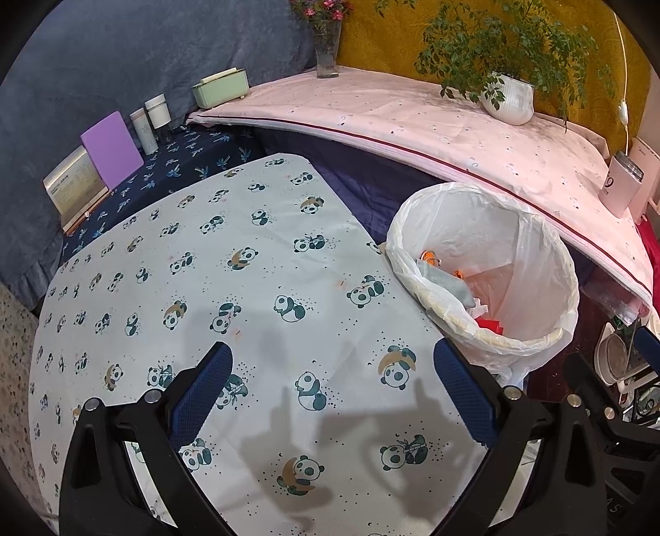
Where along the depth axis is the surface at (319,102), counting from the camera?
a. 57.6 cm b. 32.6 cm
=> a. 57.6 cm
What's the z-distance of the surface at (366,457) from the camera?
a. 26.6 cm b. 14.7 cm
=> b. 14.7 cm
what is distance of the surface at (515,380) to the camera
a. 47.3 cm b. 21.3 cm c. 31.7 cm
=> b. 21.3 cm
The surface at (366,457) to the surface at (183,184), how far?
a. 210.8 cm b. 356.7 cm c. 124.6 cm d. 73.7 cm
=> d. 73.7 cm
